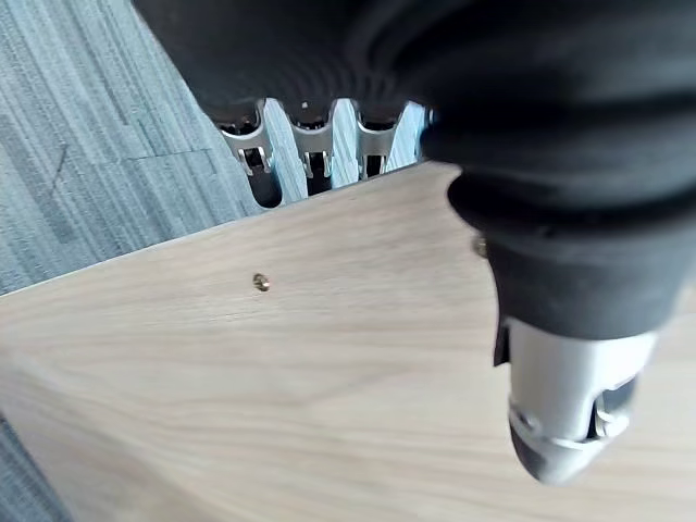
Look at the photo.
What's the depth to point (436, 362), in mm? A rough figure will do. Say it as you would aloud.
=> one hundred forty-three millimetres
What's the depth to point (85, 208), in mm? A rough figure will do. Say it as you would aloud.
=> six hundred twenty-five millimetres
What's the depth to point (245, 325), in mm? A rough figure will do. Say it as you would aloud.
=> one hundred eighty-four millimetres
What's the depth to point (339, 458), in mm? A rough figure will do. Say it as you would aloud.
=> one hundred ninety-two millimetres
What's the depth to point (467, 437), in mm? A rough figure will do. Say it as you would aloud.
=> one hundred forty-nine millimetres
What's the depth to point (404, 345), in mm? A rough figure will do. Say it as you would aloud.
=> one hundred forty-seven millimetres
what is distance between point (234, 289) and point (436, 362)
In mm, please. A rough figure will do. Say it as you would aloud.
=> one hundred eleven millimetres
